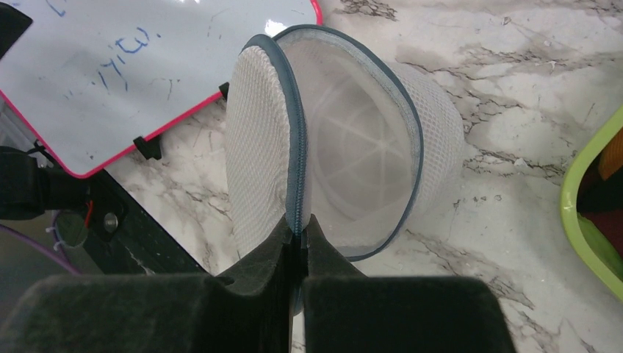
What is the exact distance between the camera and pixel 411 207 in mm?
231

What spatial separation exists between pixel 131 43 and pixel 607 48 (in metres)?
0.47

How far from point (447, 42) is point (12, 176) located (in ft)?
1.74

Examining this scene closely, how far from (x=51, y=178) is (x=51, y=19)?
211 millimetres

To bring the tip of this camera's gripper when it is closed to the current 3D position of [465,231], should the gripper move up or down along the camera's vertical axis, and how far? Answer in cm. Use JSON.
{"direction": "down", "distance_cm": 3.2}

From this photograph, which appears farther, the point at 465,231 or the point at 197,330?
the point at 465,231

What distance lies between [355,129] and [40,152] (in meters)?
0.54

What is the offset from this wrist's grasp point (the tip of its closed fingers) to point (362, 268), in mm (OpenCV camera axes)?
(59, 78, 190)

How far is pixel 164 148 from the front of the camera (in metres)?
0.45

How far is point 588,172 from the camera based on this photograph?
0.779 feet

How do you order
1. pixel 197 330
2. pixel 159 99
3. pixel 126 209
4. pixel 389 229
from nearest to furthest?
pixel 197 330
pixel 389 229
pixel 159 99
pixel 126 209

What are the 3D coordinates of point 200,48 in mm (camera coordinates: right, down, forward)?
(-129, -147, 359)

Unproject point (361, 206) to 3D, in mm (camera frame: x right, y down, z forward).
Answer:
(31, 18, 208)

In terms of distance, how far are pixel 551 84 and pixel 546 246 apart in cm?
14.4

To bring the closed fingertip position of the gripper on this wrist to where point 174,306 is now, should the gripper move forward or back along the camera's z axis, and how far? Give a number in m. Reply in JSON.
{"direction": "back", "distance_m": 0.117}

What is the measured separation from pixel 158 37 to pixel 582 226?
456 mm

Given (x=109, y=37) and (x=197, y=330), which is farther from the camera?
(x=109, y=37)

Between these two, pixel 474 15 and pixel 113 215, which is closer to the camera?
pixel 474 15

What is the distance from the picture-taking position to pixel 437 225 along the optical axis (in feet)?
1.02

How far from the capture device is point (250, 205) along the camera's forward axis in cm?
21.4

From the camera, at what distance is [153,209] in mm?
453

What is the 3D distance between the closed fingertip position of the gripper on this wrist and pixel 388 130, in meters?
0.09

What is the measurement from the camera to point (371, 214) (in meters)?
0.21

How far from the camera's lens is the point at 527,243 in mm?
283

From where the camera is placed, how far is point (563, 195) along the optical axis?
0.21 m

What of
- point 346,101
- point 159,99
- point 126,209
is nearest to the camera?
point 346,101

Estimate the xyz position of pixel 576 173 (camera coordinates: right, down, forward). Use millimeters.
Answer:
(172, -3, 206)
